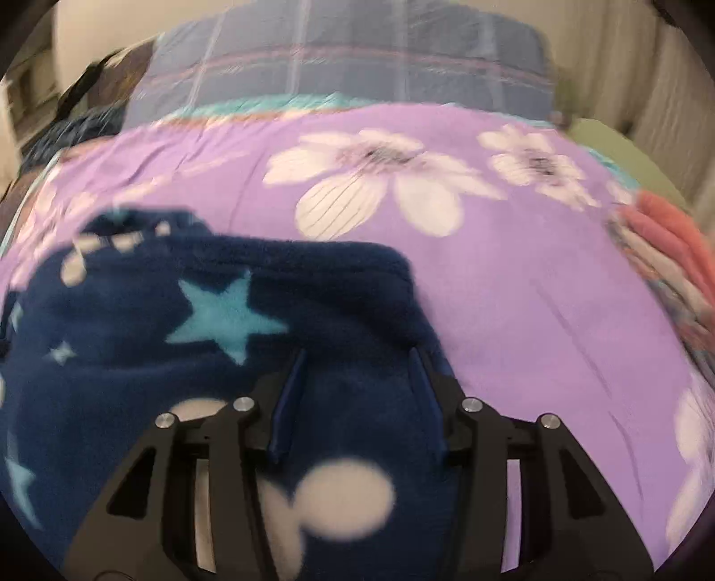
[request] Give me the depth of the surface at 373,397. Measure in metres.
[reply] 0.099 m.
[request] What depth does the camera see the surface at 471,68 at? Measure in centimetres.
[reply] 62.0 cm.
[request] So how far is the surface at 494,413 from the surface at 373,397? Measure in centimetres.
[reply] 4.7 cm.
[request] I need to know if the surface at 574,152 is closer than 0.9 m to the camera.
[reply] Yes.
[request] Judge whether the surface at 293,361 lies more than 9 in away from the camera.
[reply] No.
